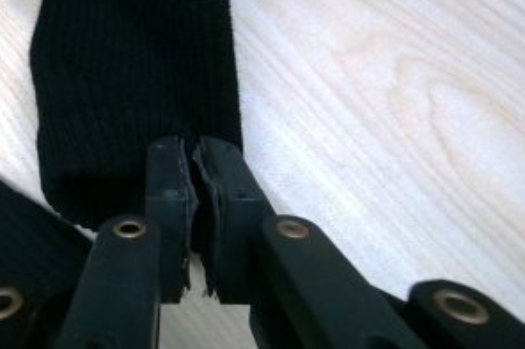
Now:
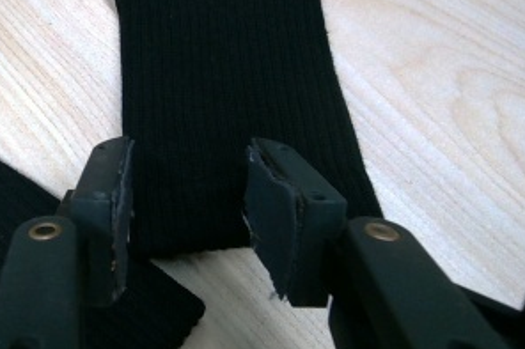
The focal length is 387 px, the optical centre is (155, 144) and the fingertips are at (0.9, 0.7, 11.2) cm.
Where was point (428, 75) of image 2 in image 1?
[368, 62]
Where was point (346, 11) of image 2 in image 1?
out of view
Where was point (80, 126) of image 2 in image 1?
[20, 100]
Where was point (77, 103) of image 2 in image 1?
[17, 77]
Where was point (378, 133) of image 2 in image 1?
[316, 117]
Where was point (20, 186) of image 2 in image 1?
out of view
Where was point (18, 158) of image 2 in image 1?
out of view
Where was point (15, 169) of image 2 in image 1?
out of view
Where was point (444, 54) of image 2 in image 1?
[385, 41]
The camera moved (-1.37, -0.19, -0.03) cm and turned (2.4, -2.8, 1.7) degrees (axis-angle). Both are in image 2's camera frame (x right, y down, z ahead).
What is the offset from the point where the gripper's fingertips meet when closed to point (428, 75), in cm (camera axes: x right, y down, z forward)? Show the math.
Same point in image 1: (368, 62)
Lens distortion: small
Corrected for the turn = (368, 62) rotated by (-2.4, 2.8, -1.7) degrees = (389, 70)
Parallax in x = 389 - 428 = -39 px
Pixels from centre = 389 - 155 = 234 px
Depth = (focal length * move right - pixels from centre * move ahead) / parallax = (387 * (-1.37) - 234 * (-0.03)) / (-39) = (-530.19 - (-7.02)) / (-39) = -523.17 / (-39) = 13.4 cm
Right of the camera = (x - centre x) * depth / focal length = (428 - 155) * 13.4 / 387 = 9.5 cm
Down from the camera = (y - centre y) * depth / focal length = (75 - 144) * 13.4 / 387 = -2.4 cm
From the fingertips = (right, down, depth) - fingertips = (9.5, -2.4, 13.4) - (0.9, 0.7, 11.2) = (8.6, -3.1, 2.2) cm
Would closing now pinch that exact spot? no
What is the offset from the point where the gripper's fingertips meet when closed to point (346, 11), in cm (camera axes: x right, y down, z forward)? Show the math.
Same point in image 1: out of view, so can't triangulate
Depth by eye: about 14.2 cm
Right of the camera = (x - centre x) * depth / focal length = (346 - 155) * 14.2 / 387 = 7.0 cm
Down from the camera = (y - centre y) * depth / focal length = (11 - 144) * 14.2 / 387 = -4.9 cm
From the fingertips = (right, down, depth) - fingertips = (7.0, -4.9, 14.2) - (0.9, 0.7, 11.2) = (6.1, -5.6, 3.0) cm
Would closing now pinch that exact spot? no
